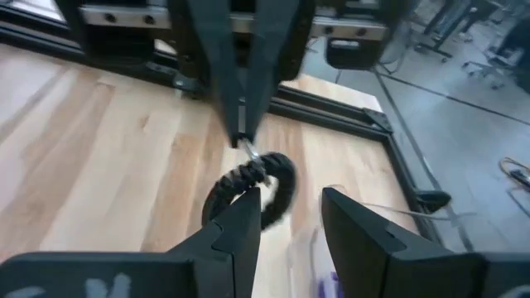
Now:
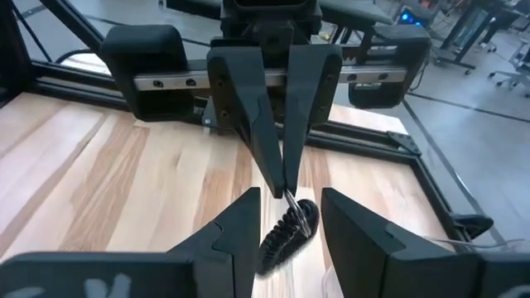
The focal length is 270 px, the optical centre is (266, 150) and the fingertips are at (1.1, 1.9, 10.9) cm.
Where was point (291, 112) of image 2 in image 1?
[256, 57]
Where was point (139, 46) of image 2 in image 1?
out of view
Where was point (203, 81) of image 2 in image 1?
[163, 20]
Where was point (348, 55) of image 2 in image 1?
[324, 3]
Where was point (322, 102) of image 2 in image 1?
[293, 54]
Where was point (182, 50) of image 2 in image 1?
out of view
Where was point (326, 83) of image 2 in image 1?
[298, 30]
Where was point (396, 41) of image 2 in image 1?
out of view
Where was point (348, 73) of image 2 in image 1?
[323, 24]
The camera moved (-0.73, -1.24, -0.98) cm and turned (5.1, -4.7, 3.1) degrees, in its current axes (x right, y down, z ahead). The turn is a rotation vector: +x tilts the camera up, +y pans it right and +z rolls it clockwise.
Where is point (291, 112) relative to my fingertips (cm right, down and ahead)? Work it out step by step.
Match in image 1: (256, 57)
Lens distortion: small
With the camera's turn undone = (256, 57) rotated by (-5.1, 4.7, -3.1) degrees = (274, 83)
Parallax in y = 83 − 112 = -29 px
Pixels from centre = 83 − 150 = -67 px
Depth = (focal length × move down − pixels from centre × move ahead) ÷ parallax = (270 × (-1.24) − (-67) × (-0.98)) ÷ (-29) = (-334.8 − 65.66) ÷ (-29) = -400.46 ÷ (-29) = 13.8 cm
Right of the camera = (x − centre x) × depth ÷ focal length = (291 − 266) × 13.8 ÷ 270 = 1.3 cm
Down from the camera = (y − centre y) × depth ÷ focal length = (112 − 150) × 13.8 ÷ 270 = -1.9 cm
From the fingertips = (right, down, depth) − fingertips = (1.3, -1.9, 13.8) − (1.1, 1.9, 10.9) = (0.2, -3.8, 2.9) cm
Would the fingertips close on that exact spot? no
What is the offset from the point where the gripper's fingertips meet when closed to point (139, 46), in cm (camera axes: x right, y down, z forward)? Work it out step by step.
Match in image 1: out of view, so can't triangulate
Estimated depth ≈ 15.6 cm
Right of the camera = (x − centre x) × depth ÷ focal length = (139 − 266) × 15.6 ÷ 270 = -7.3 cm
Down from the camera = (y − centre y) × depth ÷ focal length = (46 − 150) × 15.6 ÷ 270 = -6.0 cm
From the fingertips = (right, down, depth) − fingertips = (-7.3, -6.0, 15.6) − (1.1, 1.9, 10.9) = (-8.4, -7.9, 4.7) cm
Would the fingertips close on that exact spot? no
